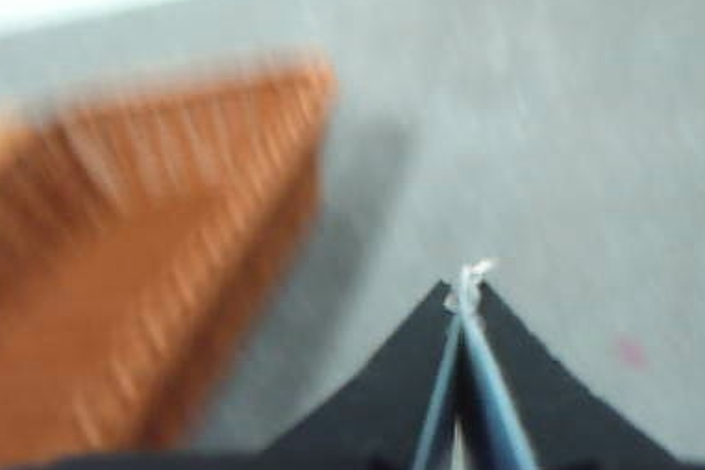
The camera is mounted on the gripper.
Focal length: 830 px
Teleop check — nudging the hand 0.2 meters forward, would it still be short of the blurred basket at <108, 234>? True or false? true
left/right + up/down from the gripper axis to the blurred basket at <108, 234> Move the gripper 20.3 centimeters to the left and 14.9 centimeters down.
